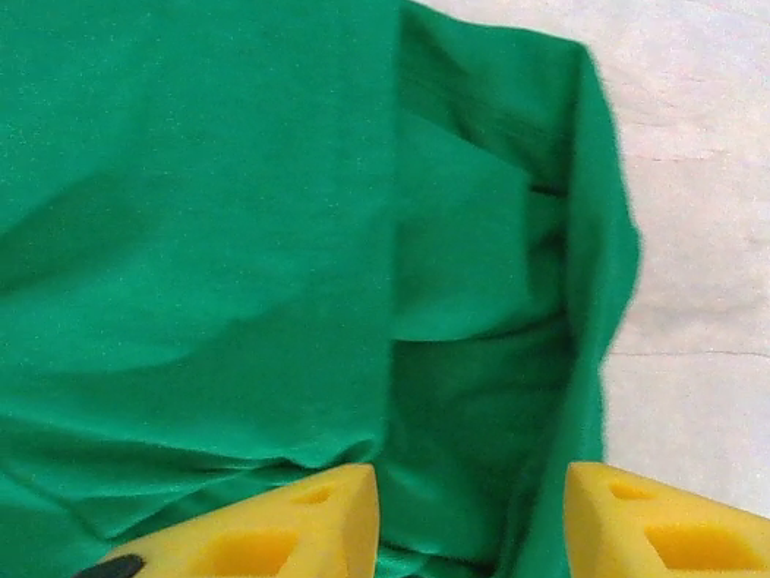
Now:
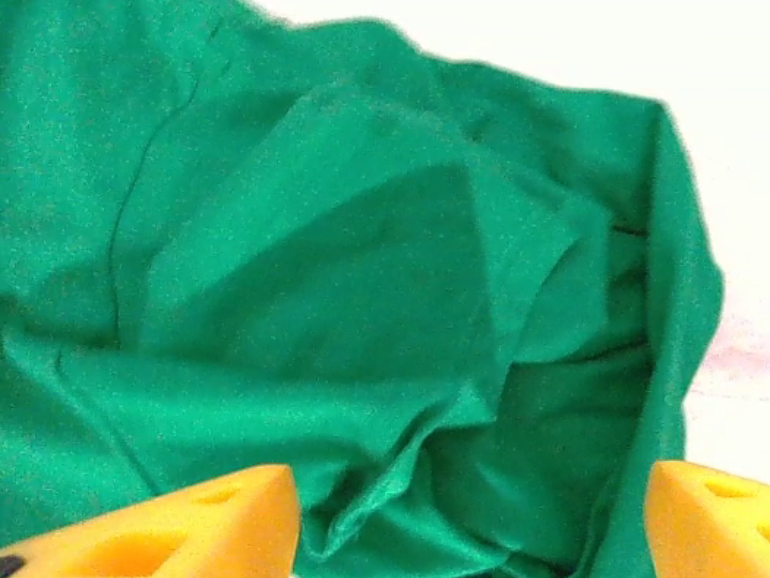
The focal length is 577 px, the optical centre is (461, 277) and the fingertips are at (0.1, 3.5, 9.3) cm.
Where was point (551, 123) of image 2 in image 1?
[459, 65]
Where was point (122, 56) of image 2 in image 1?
out of view
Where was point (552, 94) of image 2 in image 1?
[461, 31]
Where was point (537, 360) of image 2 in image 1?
[451, 338]
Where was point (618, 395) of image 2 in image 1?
[540, 372]
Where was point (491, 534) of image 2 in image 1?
[404, 539]
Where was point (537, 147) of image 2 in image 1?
[443, 94]
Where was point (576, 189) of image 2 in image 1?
[486, 146]
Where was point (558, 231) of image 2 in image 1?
[467, 196]
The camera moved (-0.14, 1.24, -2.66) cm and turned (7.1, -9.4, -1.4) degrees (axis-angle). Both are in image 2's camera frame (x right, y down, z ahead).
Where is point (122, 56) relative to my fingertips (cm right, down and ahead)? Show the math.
Same point in image 1: out of view, so can't triangulate
Estimated depth ≈ 21.1 cm
Right of the camera ≈ -12.6 cm
Down from the camera ≈ -8.2 cm
From the fingertips = (right, down, depth) − fingertips = (-12.6, -8.2, 21.1) − (0.1, 3.5, 9.3) = (-12.7, -11.7, 11.8) cm
Between the fingers? no
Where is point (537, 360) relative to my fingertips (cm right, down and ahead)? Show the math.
Same point in image 1: (451, 338)
Lens distortion: small
With the camera's turn undone = (451, 338) rotated by (-7.1, 9.4, 1.4) degrees = (545, 414)
Parallax in y = 414 − 360 = 54 px
Pixels from centre = 414 − 277 = 137 px
Depth = (focal length × move down − pixels from centre × move ahead) ÷ parallax = (577 × 1.24 − 137 × (-2.66)) ÷ 54 = (715.48 − (-364.42)) ÷ 54 = 1079.9 ÷ 54 = 20.0 cm
Right of the camera = (x − centre x) × depth ÷ focal length = (537 − 461) × 20.0 ÷ 577 = 2.6 cm
Down from the camera = (y − centre y) × depth ÷ focal length = (360 − 277) × 20.0 ÷ 577 = 2.9 cm
From the fingertips = (right, down, depth) − fingertips = (2.6, 2.9, 20.0) − (0.1, 3.5, 9.3) = (2.5, -0.6, 10.7) cm
Between the fingers? no
